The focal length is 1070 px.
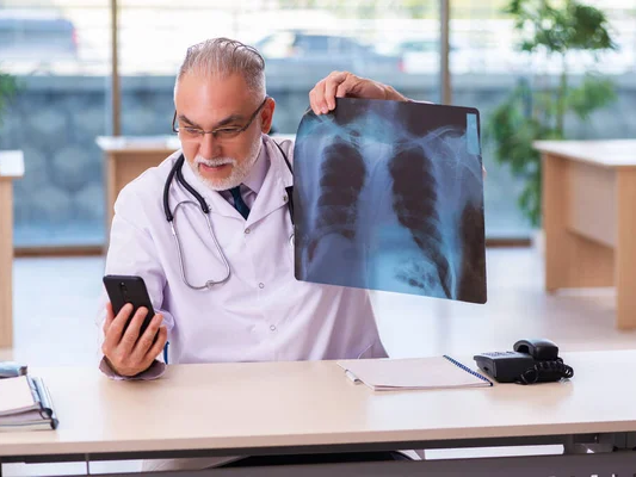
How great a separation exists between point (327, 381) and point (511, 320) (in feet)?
11.1

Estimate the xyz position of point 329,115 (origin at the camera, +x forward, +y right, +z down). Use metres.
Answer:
(2.20, 0.02, -0.25)

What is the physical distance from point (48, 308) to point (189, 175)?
3461mm

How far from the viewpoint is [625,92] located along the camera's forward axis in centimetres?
743

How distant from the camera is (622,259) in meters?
4.89

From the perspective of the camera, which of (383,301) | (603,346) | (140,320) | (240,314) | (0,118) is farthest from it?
(0,118)

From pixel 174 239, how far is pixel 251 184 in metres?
0.22

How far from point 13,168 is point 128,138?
170 centimetres

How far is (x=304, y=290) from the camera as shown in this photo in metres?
2.27

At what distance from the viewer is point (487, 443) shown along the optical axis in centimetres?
178

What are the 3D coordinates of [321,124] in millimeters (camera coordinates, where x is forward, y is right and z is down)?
(2213, 7, -235)

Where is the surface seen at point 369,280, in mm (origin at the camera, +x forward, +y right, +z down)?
(2190, 105, 87)

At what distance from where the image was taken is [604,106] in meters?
7.25

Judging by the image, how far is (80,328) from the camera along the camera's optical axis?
505 cm

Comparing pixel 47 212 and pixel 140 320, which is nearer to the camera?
pixel 140 320

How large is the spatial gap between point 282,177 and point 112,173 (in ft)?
12.5

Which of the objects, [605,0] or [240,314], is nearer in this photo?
[240,314]

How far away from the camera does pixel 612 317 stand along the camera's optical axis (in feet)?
17.2

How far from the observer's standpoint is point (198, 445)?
164 cm

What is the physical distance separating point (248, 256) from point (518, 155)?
5137 millimetres

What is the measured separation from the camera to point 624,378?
1.96 meters

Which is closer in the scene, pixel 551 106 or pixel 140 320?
pixel 140 320

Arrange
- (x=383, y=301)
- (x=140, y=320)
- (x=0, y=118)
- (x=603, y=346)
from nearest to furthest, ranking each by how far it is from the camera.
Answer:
(x=140, y=320), (x=603, y=346), (x=383, y=301), (x=0, y=118)
